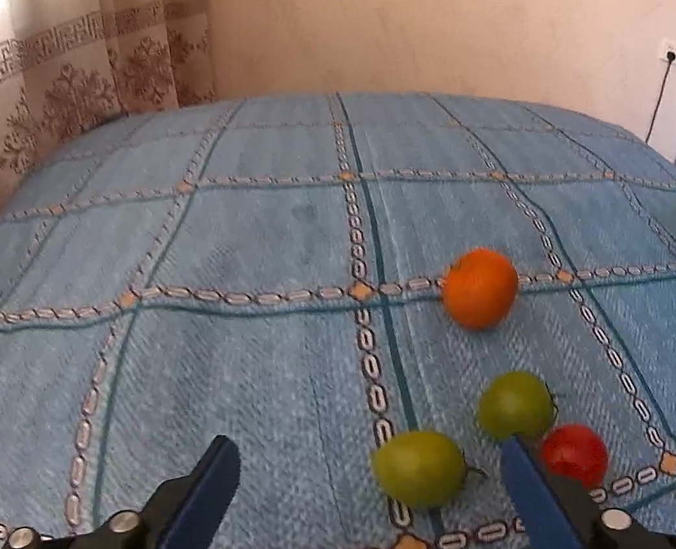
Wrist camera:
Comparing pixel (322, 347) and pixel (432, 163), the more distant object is pixel (432, 163).
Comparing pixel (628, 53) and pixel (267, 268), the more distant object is pixel (628, 53).
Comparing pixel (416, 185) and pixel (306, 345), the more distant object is pixel (416, 185).
